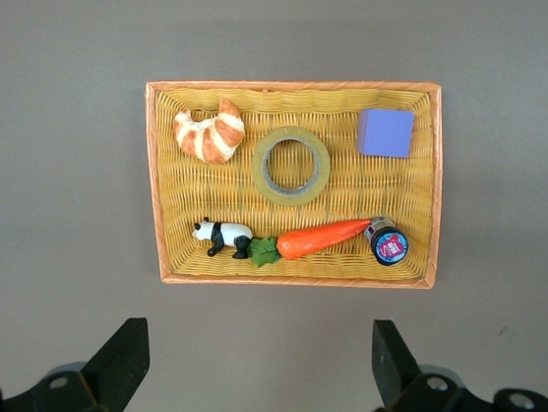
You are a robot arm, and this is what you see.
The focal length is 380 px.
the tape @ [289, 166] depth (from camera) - 581 mm
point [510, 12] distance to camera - 523 mm
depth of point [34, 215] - 623 mm
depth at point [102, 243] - 625 mm
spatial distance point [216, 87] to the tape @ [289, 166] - 157 mm
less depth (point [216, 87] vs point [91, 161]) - point [216, 87]
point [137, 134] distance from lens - 590 mm
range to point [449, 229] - 585 mm
